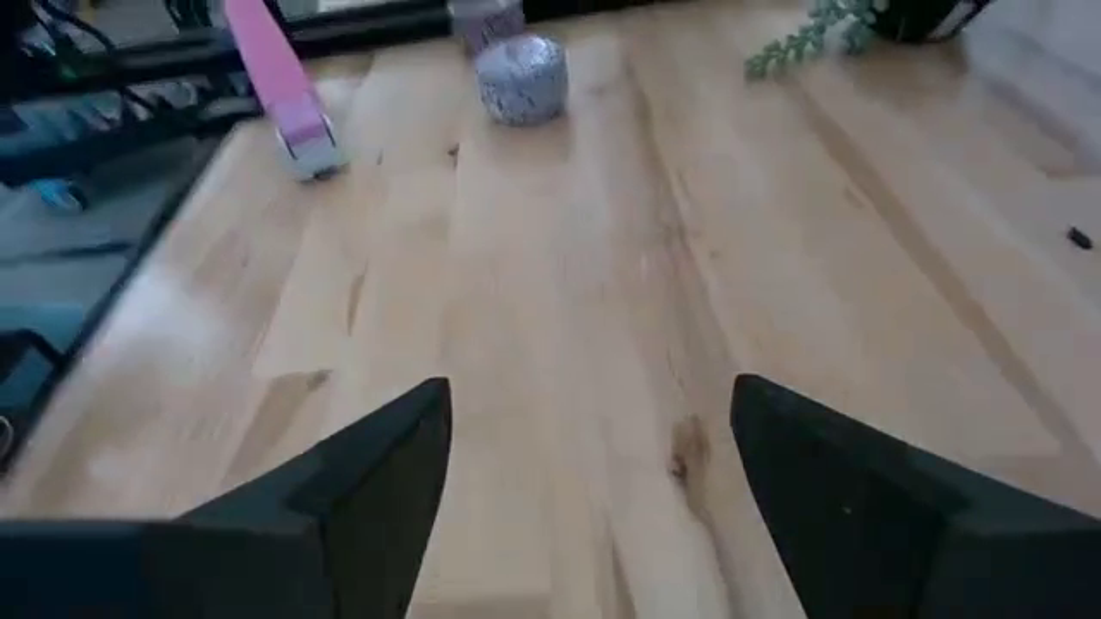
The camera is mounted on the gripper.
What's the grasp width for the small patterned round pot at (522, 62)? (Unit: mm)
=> 58 mm
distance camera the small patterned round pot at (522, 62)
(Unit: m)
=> 0.355 m
